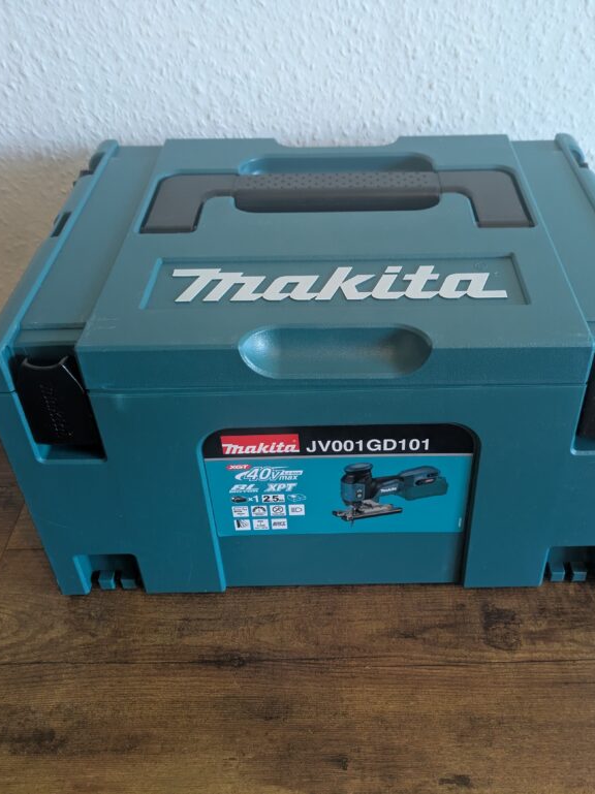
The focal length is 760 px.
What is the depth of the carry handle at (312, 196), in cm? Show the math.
Endpoints: (150, 204), (523, 196)
True size ≈ 26.8 cm
Apparent size = √((523 - 150)² + (204 - 196)²) = 373 px
Distance from the camera = focal length × true size / apparent size = 760 × 26.8 / 373 = 54.6 cm
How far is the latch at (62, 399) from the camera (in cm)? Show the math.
Endpoints: (14, 357), (101, 457)
True size ≈ 7.6 cm
Apparent size = √((101 - 14)² + (457 - 357)²) = 133 px
Distance from the camera = focal length × true size / apparent size = 760 × 7.6 / 133 = 43.4 cm
